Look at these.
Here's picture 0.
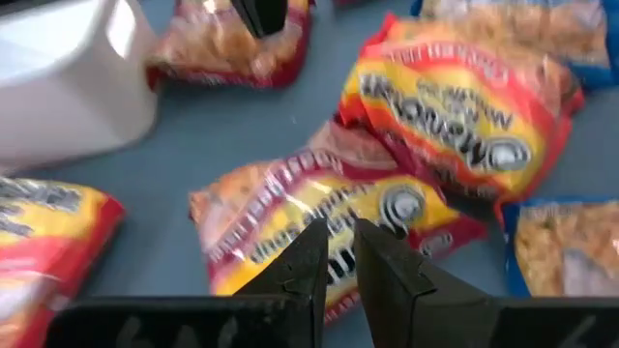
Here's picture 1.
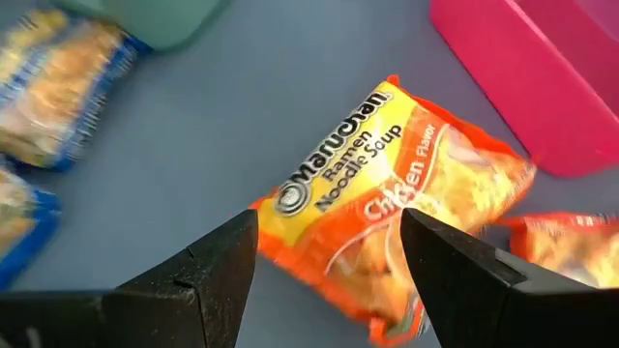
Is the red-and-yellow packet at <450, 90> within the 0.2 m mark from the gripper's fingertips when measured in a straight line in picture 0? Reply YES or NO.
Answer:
YES.
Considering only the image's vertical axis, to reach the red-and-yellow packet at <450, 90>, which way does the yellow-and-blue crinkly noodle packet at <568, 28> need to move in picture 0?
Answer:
down
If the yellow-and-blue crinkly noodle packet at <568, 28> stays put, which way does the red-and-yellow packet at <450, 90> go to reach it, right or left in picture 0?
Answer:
right
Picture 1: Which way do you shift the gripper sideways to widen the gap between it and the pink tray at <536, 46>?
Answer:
left
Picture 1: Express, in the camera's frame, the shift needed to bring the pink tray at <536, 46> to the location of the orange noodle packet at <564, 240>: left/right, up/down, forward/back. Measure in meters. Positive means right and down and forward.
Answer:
[0.011, 0.100, -0.004]
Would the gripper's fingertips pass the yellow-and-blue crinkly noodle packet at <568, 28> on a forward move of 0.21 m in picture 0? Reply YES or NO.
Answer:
YES.
